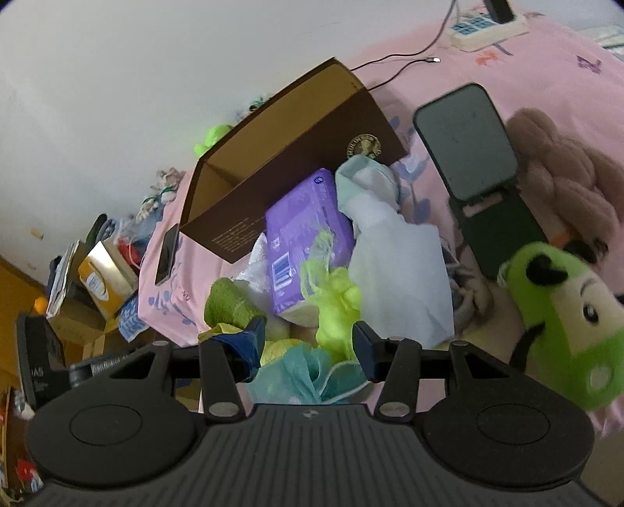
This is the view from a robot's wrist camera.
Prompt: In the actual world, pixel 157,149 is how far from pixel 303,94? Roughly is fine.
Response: About 594 millimeters

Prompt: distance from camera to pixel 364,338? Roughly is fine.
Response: About 109 millimeters

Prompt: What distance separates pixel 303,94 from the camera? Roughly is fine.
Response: About 462 millimeters

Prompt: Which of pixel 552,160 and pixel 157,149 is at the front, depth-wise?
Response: Pixel 552,160

